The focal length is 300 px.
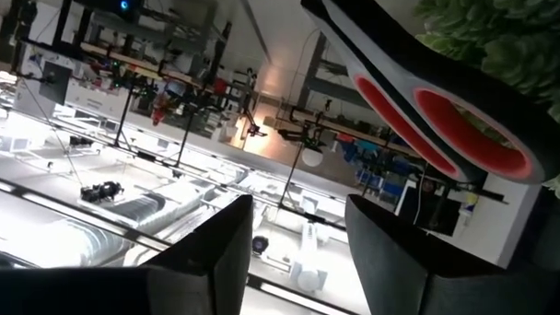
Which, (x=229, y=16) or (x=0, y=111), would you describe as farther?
(x=0, y=111)

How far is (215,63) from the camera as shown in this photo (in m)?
3.496

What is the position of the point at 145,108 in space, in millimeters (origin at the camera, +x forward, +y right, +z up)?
(3666, -1667, 608)

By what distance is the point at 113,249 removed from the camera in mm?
2948

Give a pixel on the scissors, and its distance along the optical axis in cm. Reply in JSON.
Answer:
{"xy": [443, 119], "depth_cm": 10.1}

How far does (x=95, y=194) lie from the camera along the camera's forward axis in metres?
3.442

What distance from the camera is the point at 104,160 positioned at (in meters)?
4.098

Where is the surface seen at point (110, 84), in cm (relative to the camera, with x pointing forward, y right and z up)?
(350.0, -200.1, 86.7)

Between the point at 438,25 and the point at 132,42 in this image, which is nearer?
the point at 438,25

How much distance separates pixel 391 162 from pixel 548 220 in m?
1.899

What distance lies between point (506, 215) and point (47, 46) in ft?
18.348

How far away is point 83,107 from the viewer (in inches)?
138.27

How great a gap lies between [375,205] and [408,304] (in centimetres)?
3.3

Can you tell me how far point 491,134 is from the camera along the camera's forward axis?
0.104 meters

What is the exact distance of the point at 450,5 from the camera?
0.091 metres

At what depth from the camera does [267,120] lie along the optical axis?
3821 mm

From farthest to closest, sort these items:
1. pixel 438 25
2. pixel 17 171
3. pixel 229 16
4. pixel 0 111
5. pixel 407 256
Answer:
pixel 0 111
pixel 17 171
pixel 229 16
pixel 438 25
pixel 407 256

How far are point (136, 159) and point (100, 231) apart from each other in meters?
1.420
